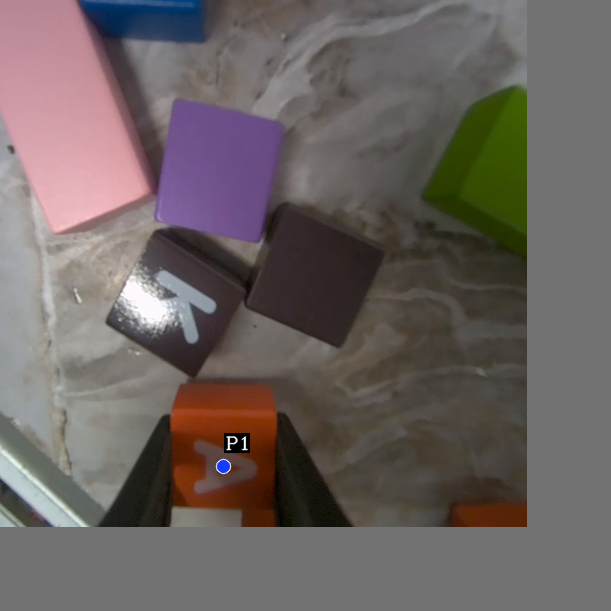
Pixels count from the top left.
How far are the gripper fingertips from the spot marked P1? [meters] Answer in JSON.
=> {"value_m": 0.013}
